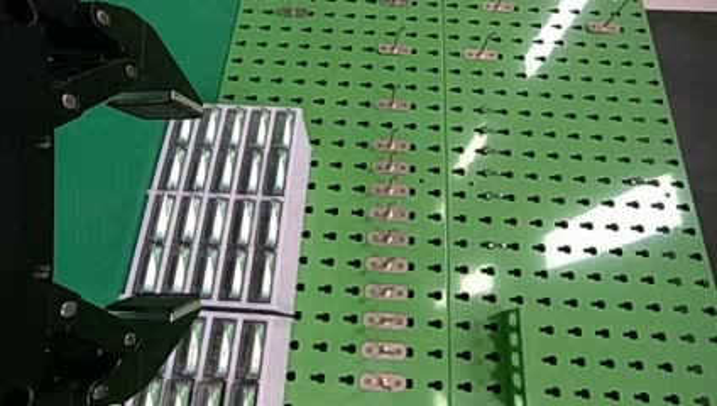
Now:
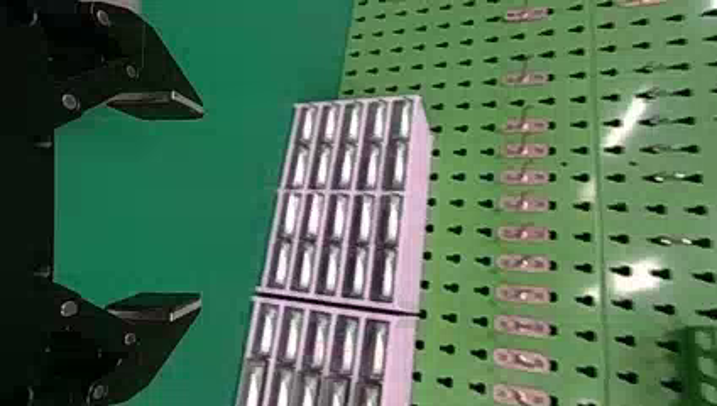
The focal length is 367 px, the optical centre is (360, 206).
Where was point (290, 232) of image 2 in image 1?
[161, 235]
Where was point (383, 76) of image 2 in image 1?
[265, 86]
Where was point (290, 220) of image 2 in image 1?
[162, 223]
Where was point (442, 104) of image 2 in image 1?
[321, 119]
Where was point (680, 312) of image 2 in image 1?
[499, 300]
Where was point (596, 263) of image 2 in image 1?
[444, 263]
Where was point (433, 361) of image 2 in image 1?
[307, 359]
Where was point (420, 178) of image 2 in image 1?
[299, 186]
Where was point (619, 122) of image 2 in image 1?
[463, 149]
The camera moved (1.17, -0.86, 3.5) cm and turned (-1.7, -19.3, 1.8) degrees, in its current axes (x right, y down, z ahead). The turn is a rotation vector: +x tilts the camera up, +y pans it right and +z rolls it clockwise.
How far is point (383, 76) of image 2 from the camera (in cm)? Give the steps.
Same point in image 1: (265, 86)
Lens distortion: small
Without the rotation = (265, 86) rotated by (1.7, 19.3, -1.8) degrees = (387, 79)
Parallax in x = 387 − 383 = 4 px, too small to triangulate
Depth ≈ 79.2 cm
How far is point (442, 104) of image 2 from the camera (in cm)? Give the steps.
Same point in image 1: (321, 119)
Lens distortion: small
Without the rotation = (321, 119) rotated by (1.7, 19.3, -1.8) degrees = (443, 105)
Parallax in x = 443 − 442 = 1 px, too small to triangulate
Depth ≈ 72.7 cm
